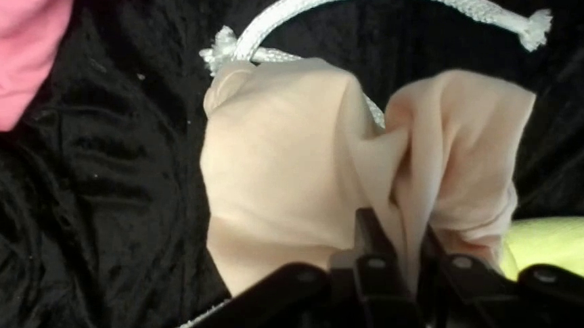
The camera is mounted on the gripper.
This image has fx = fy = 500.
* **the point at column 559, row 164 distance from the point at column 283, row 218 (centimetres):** 28
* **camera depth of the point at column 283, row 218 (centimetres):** 18
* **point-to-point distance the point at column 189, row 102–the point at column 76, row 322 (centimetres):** 20
